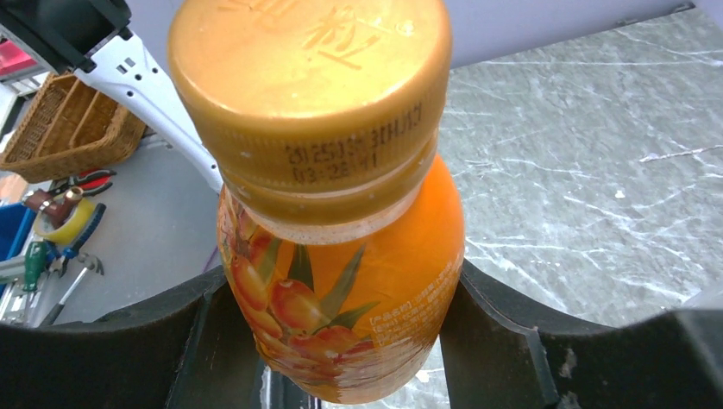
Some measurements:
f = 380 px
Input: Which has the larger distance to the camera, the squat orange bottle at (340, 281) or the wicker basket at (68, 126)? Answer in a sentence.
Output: That's the wicker basket.
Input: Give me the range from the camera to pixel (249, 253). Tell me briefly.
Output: Close to 7.5 centimetres.
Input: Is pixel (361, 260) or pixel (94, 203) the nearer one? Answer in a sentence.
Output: That would be pixel (361, 260).
